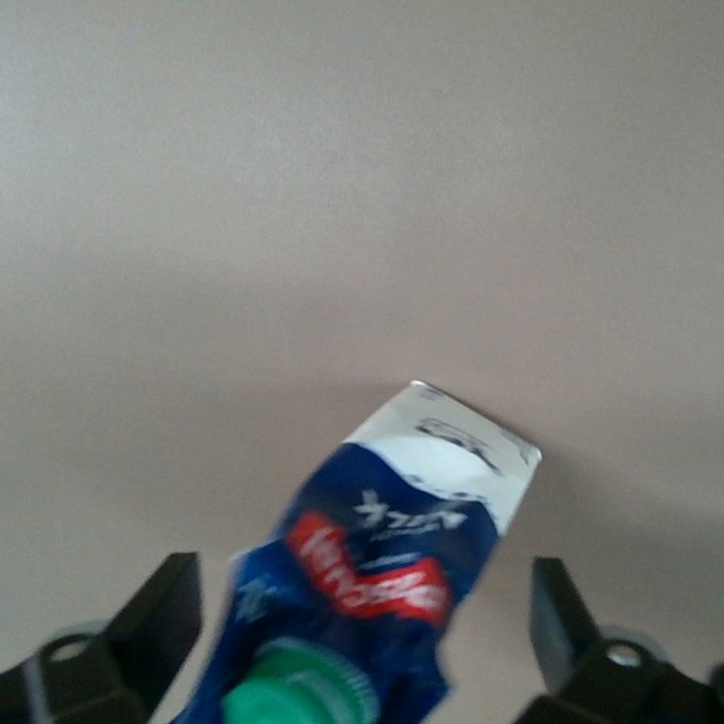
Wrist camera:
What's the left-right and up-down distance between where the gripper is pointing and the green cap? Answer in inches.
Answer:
left: 0.5, down: 0.2
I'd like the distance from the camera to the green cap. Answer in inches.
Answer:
4.9
